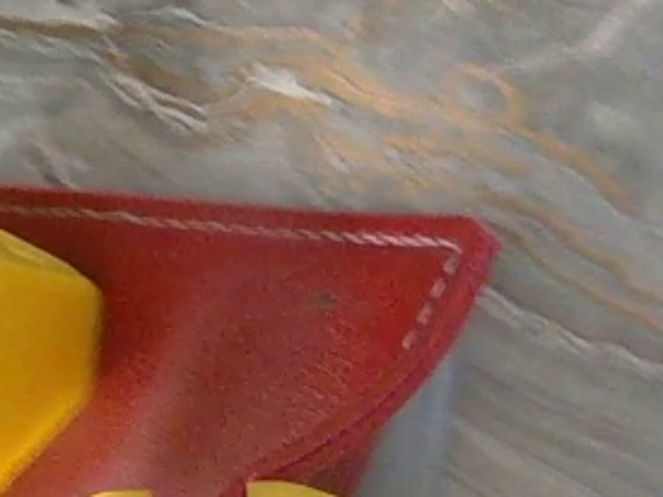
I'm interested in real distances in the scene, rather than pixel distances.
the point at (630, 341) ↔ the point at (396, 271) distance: 3cm
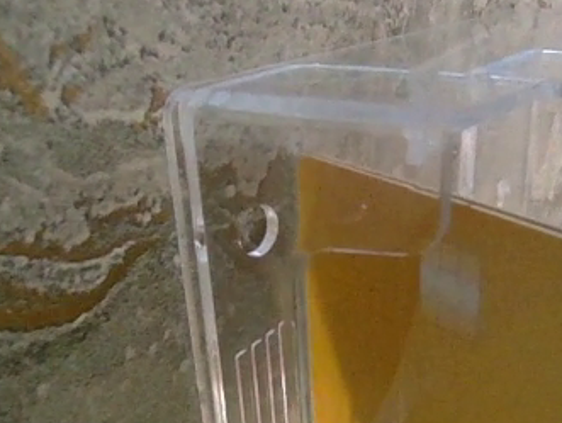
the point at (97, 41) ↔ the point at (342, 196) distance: 3cm
